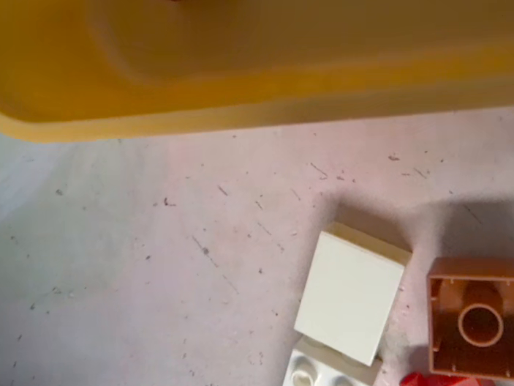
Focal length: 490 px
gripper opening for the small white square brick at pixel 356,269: 32 mm.
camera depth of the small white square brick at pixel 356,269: 177 mm.
